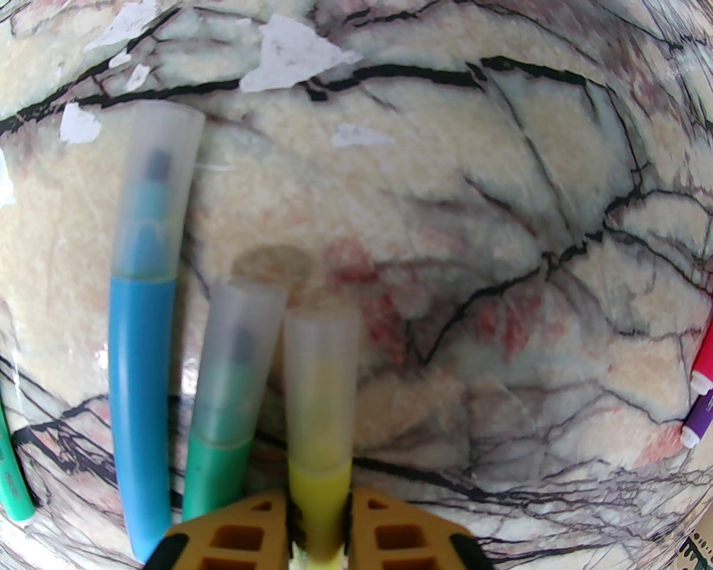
Operator: How far does the yellow pen near (318, 478) lie from the point of view of this shot?
Robot: about 75 mm
Operator: How much distance separates the camera from the green pen near (223, 456)?
Robot: about 77 mm
Operator: I'd like the distance from the camera to pixel (247, 10).
Robot: about 67 mm
Operator: Range to the blue pen near (139, 356)?
Robot: about 72 mm
Operator: How much distance separates the camera from pixel (539, 480)?
Robot: about 95 mm
Operator: How far is pixel (51, 323) from me, looking through this camera?
Robot: about 82 mm
Operator: Distance of pixel (125, 35) from the lens?
Robot: about 67 mm
